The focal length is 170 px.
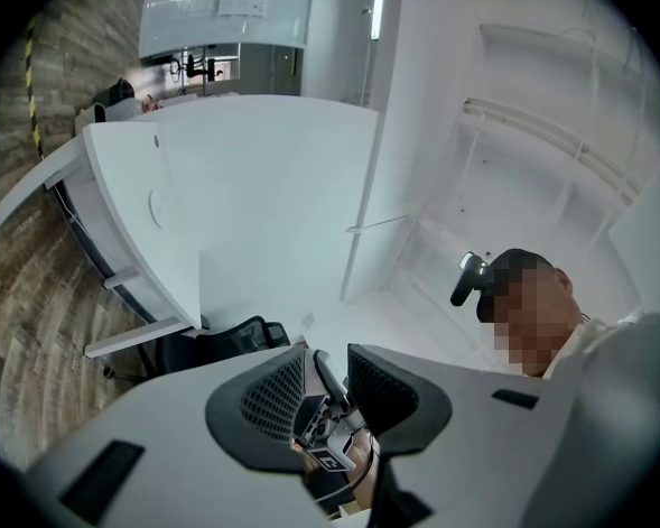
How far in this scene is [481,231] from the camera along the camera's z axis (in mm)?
1712

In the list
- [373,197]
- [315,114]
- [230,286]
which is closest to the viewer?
[315,114]

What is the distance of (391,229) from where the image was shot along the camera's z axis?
2007mm

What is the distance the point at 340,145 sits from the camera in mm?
1079

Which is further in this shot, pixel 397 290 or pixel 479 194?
pixel 397 290

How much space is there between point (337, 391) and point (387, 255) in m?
2.26

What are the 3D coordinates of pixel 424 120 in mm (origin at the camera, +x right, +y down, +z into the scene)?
(913, -1388, 1206)

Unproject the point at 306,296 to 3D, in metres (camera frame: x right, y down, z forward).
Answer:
(-0.290, 0.403, 2.058)

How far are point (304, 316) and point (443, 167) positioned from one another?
275.3cm

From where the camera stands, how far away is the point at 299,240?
57.68 inches

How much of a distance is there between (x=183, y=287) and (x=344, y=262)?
1642mm

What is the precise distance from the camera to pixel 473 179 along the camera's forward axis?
1589 millimetres

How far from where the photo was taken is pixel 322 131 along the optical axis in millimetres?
956

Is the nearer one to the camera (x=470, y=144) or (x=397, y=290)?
(x=470, y=144)

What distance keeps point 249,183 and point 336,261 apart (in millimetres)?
1250

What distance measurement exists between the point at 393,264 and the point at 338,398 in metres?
2.58

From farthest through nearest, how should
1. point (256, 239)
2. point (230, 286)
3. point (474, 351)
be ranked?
point (474, 351), point (230, 286), point (256, 239)

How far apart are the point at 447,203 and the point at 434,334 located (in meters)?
2.10

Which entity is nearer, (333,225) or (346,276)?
(333,225)

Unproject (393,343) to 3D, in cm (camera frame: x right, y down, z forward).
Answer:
(98.3, 123.6, 239.5)

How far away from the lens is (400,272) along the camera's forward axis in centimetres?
272.6

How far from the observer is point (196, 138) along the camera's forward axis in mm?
625

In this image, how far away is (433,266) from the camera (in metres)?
2.29
